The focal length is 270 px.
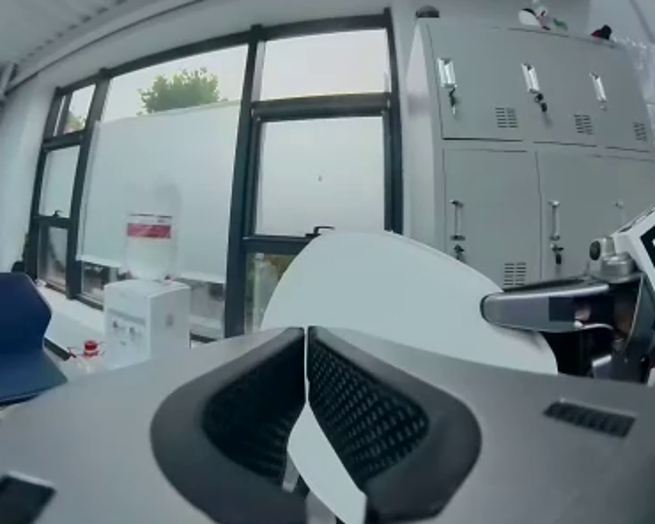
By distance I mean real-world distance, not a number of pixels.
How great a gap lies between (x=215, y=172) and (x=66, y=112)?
7.659 ft

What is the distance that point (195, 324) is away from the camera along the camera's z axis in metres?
1.779

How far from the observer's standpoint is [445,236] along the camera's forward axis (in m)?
0.731

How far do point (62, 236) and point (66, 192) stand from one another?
1.456 ft

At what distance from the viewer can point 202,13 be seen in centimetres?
122.3

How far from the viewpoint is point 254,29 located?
1407mm

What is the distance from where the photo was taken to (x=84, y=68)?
1.550 metres

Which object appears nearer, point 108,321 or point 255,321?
point 108,321

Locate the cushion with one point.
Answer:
(395,289)

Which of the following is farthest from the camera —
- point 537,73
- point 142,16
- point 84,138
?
point 84,138

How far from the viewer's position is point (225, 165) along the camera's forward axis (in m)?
1.599

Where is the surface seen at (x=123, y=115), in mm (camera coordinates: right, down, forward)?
(-1826, -1212, 1740)

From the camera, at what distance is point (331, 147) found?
1.477m

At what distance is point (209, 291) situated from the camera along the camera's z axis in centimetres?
174.0

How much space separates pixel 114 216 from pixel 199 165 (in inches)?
37.01

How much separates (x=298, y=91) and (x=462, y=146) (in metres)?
1.282

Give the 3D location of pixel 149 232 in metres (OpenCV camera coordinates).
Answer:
(-0.764, -0.096, 1.015)

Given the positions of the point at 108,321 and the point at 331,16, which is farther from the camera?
the point at 331,16
